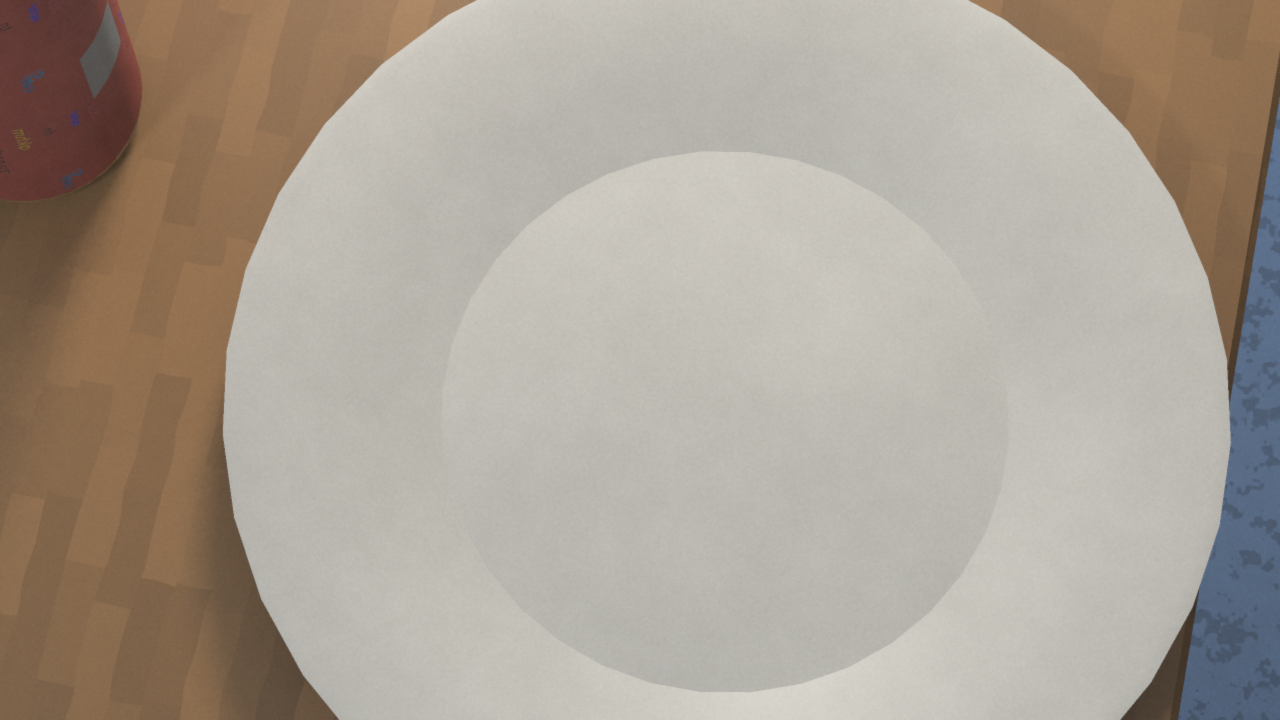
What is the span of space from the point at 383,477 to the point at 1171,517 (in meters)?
0.176

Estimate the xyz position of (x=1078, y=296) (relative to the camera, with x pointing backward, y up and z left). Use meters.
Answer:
(-0.798, 0.015, -0.100)

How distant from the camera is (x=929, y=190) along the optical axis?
811 millimetres

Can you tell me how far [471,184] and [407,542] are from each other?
0.087 metres

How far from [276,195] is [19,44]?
0.099 meters

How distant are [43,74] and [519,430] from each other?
135 millimetres

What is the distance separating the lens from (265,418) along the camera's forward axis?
782mm

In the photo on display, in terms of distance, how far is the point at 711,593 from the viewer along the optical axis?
783 millimetres

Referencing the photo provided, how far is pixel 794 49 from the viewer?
0.816 meters

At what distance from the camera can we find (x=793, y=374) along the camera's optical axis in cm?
79.9

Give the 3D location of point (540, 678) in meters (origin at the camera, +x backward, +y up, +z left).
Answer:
(-0.773, -0.071, 0.022)

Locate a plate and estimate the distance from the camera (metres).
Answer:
[726, 375], 0.799 metres

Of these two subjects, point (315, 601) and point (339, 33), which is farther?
point (339, 33)

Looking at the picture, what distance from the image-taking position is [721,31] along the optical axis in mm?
817

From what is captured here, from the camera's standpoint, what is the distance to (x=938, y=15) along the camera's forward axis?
81.4 centimetres

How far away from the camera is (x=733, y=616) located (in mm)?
781
